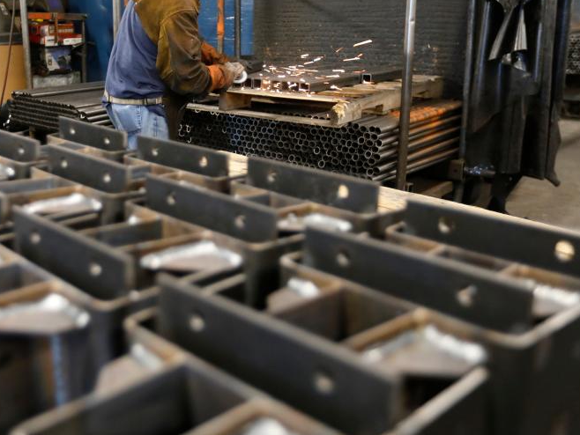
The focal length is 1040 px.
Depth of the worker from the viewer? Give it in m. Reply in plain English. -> 4.10m.
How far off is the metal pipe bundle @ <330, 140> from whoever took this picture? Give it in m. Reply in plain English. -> The metal pipe bundle @ <330, 140> sits about 4.75m away.
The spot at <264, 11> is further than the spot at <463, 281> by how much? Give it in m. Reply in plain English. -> 3.85m farther.
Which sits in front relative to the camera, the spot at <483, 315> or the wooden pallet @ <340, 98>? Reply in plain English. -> I'd say the spot at <483, 315>.
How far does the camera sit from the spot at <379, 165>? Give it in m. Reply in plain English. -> I'd say 4.65m.
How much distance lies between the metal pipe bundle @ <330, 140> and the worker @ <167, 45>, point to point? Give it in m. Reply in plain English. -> roughly 1.03m
